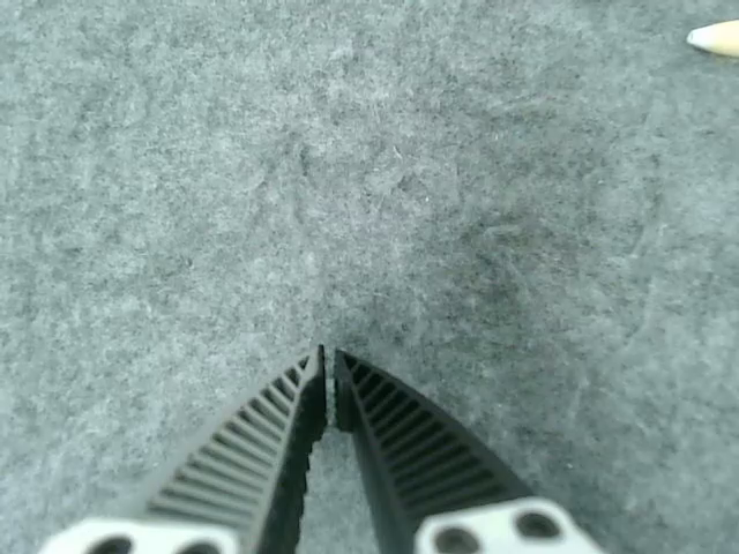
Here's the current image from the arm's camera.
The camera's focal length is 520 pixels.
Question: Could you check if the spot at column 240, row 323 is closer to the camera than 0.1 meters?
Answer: No.

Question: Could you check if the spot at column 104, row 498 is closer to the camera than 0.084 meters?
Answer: No.

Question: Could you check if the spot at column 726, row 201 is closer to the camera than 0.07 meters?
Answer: No.

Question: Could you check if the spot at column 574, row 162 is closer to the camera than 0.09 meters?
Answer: No.

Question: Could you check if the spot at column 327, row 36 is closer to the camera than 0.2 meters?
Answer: Yes.

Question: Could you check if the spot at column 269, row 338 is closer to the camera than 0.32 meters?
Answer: Yes.

